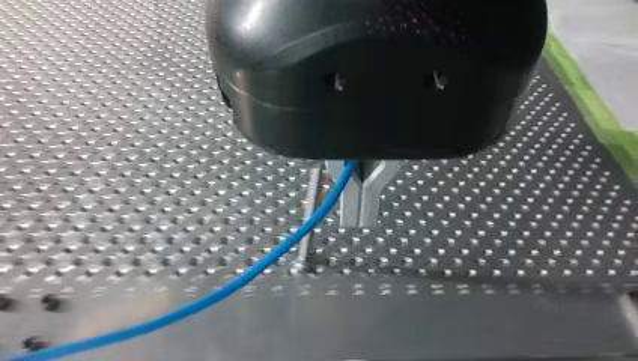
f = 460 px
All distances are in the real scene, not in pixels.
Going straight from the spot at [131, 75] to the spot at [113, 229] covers 21.8 centimeters.
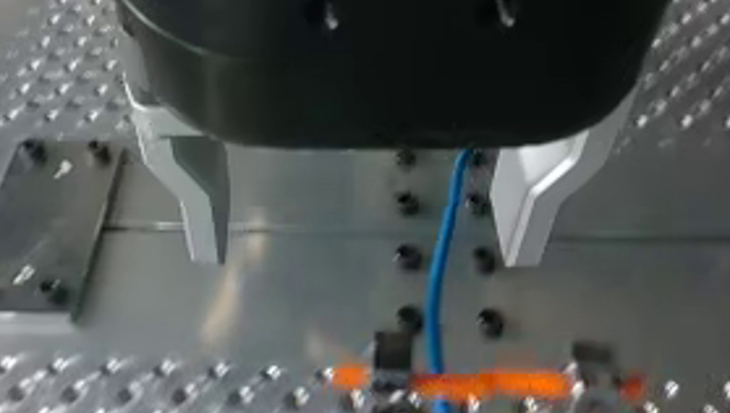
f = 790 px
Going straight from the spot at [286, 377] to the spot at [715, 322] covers 16.1 centimeters.
